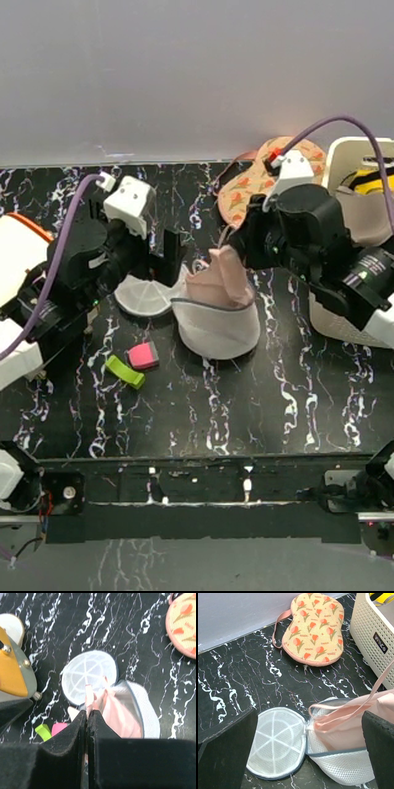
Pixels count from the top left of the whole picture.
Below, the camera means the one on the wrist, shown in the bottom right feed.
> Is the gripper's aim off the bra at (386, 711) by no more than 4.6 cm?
No
